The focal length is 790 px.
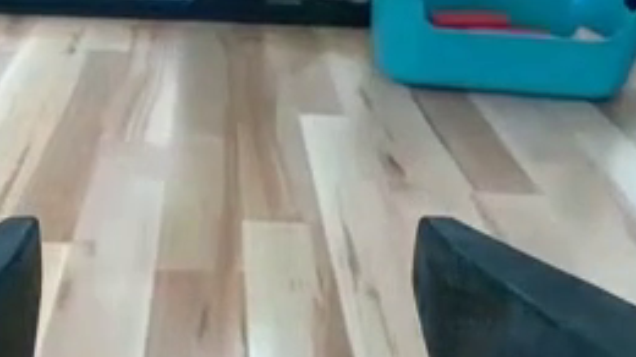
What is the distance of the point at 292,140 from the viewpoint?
52.2 centimetres

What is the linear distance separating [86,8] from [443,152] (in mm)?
370

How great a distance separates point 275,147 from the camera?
513 millimetres

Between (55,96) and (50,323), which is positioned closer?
(50,323)

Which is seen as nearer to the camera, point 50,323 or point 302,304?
point 50,323

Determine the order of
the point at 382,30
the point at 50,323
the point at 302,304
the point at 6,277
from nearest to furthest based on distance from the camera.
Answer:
the point at 6,277 < the point at 50,323 < the point at 302,304 < the point at 382,30

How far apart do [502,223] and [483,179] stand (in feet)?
0.158

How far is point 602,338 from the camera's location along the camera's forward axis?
7.9 centimetres

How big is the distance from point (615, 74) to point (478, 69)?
9.5cm

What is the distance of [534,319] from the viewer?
0.085 meters

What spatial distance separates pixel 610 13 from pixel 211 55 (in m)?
0.321

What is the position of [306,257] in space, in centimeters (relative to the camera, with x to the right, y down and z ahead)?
(-0.7, 3.9, 40.7)

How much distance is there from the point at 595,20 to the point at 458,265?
0.645 m

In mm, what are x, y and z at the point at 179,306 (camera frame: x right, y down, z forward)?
(-64, 58, 361)

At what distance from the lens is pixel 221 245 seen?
40.6 centimetres

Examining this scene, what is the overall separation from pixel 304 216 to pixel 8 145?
193 mm

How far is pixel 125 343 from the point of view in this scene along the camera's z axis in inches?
13.16

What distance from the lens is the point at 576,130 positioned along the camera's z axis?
582 mm

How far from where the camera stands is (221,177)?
469 mm

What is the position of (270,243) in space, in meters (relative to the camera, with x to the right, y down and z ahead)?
(-0.026, 0.033, 0.414)

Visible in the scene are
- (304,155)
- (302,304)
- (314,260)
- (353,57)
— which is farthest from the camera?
(353,57)

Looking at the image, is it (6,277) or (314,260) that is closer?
(6,277)

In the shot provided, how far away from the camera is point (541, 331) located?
84 mm
